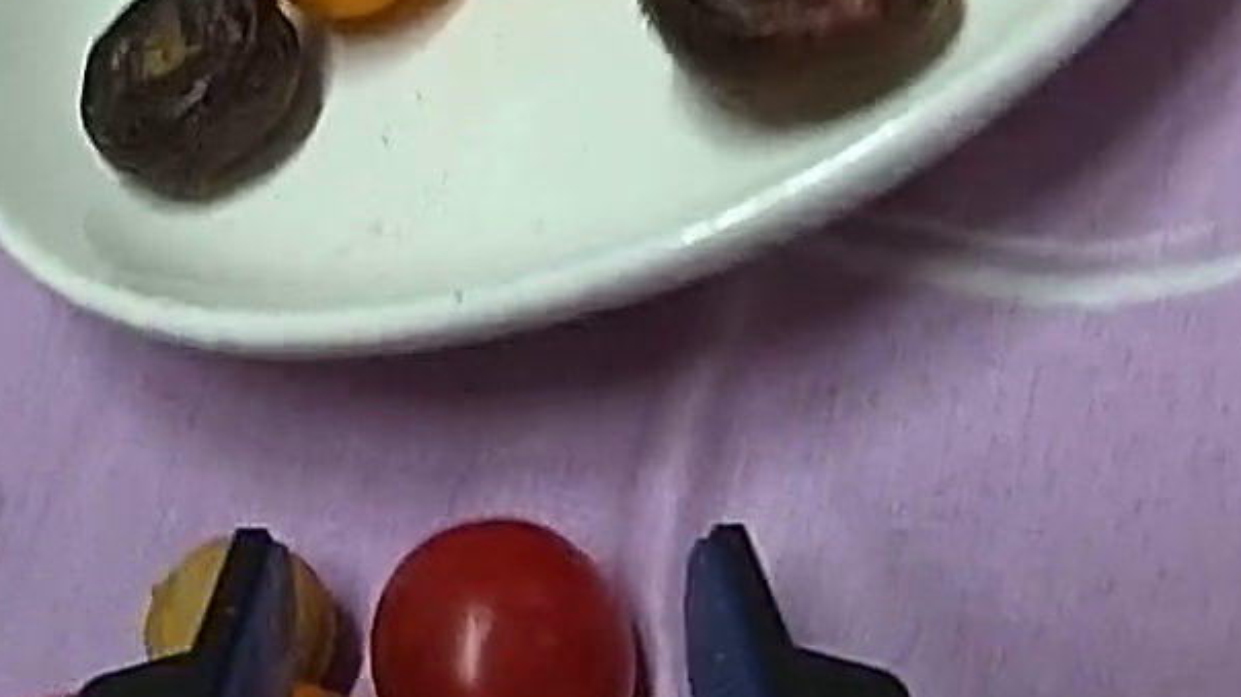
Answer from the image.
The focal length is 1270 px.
gripper opening for the dark fruit at 200,85:
4.0 cm
farther from lens, the dark fruit at 200,85 or the red tomato at 496,642:
The dark fruit
depth of the white plate:
18.5 cm
